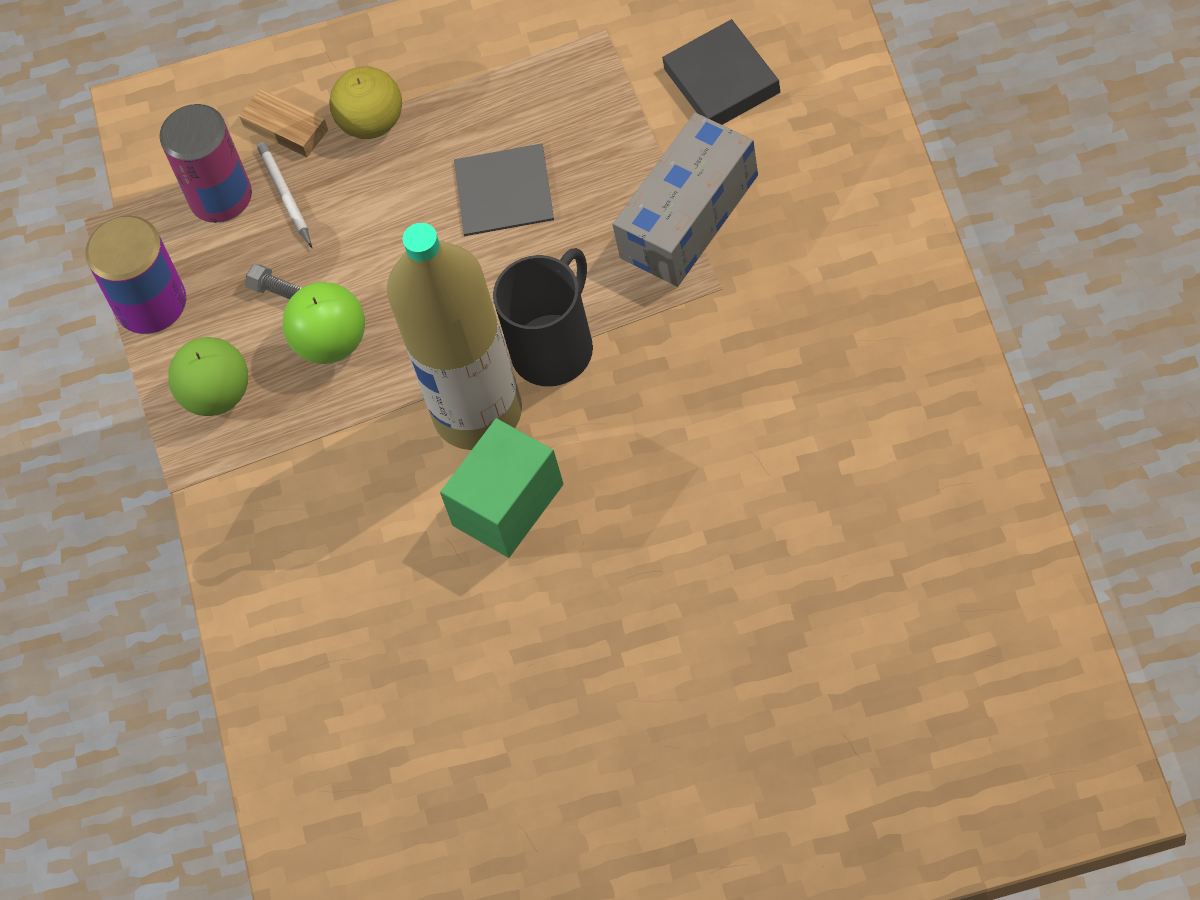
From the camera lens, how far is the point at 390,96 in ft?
9.412

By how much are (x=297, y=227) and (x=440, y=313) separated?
1.300 feet

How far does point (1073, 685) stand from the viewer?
254.0cm

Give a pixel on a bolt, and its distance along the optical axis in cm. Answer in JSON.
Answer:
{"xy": [268, 282], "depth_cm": 282.4}

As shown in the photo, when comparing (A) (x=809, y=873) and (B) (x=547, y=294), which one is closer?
(A) (x=809, y=873)

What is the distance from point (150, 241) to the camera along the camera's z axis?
2.753 meters

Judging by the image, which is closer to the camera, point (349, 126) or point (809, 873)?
point (809, 873)

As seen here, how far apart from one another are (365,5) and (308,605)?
5.161ft

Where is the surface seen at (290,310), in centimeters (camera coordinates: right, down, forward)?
(-29.8, -13.4, 274.9)

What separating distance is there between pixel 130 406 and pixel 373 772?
4.290ft

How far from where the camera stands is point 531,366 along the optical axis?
2720 millimetres

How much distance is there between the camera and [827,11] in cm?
291.9

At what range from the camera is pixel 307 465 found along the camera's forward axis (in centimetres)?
274.2

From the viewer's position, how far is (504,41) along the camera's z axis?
2.952 metres

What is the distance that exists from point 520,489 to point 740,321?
298mm

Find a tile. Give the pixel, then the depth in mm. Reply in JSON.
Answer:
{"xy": [503, 189], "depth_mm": 2859}

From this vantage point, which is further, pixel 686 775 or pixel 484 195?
pixel 484 195

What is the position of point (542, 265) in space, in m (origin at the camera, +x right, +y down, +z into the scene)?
(-0.054, -0.175, 2.702)

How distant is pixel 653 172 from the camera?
277.4 cm
